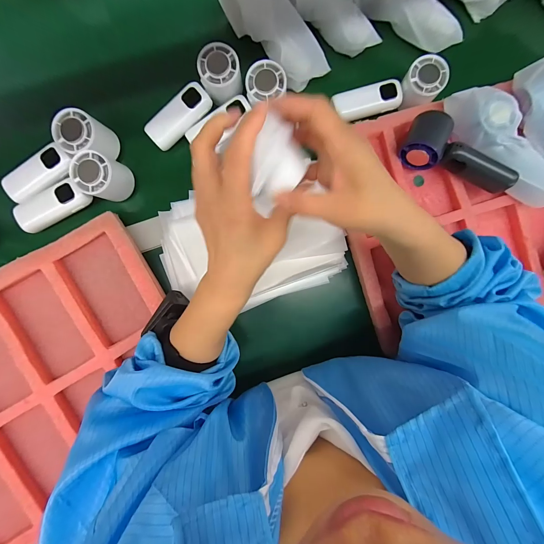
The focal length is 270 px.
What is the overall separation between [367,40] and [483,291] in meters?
0.369

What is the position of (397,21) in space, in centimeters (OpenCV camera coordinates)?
(18.3, -36.5, 39.6)

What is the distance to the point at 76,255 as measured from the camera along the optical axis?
1.238 ft

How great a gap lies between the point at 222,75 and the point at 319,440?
0.438m

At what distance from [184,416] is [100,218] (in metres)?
0.275

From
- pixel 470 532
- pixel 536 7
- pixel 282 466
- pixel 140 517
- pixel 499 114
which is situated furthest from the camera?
pixel 536 7

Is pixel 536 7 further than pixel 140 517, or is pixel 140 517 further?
pixel 536 7

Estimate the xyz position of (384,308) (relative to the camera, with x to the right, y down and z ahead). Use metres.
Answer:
(0.160, 0.052, 0.385)

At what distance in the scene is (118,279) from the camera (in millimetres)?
387

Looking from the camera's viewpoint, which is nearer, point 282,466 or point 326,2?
point 282,466

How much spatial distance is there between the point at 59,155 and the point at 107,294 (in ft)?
0.629

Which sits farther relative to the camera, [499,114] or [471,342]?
[499,114]

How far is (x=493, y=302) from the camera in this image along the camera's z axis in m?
0.276

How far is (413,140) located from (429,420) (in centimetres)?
33.6

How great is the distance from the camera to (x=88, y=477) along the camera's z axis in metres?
0.259

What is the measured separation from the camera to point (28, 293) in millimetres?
378

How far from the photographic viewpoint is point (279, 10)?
0.356 metres

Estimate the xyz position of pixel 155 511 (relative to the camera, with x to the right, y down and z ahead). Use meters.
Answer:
(-0.081, 0.165, 0.187)

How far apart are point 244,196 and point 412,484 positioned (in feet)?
0.756

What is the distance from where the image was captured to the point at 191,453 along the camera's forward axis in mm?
222

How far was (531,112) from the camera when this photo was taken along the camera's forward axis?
0.372 meters

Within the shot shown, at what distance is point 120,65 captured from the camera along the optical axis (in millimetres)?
400

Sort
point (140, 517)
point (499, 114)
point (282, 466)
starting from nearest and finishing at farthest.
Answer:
1. point (140, 517)
2. point (282, 466)
3. point (499, 114)
